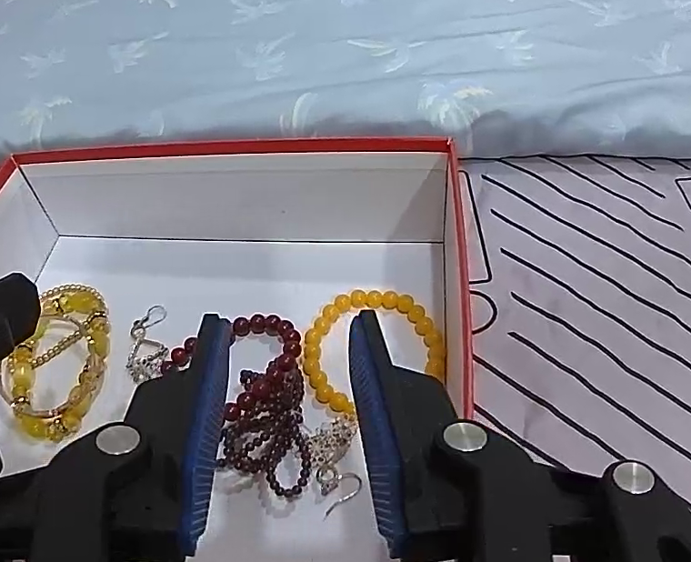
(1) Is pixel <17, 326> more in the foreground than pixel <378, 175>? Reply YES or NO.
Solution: YES
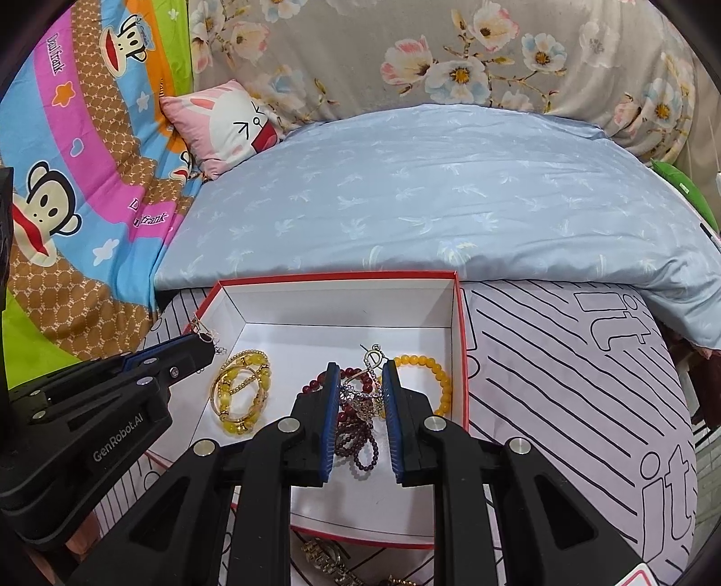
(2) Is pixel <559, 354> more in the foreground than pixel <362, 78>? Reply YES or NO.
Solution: YES
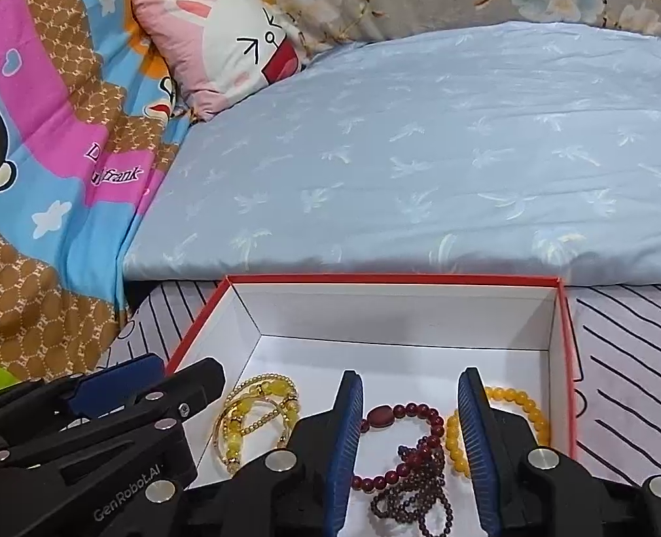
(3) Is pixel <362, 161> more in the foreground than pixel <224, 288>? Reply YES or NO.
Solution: NO
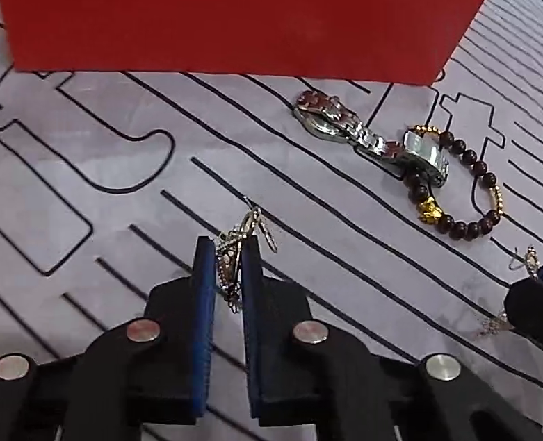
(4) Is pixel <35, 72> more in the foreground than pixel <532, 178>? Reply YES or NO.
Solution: YES
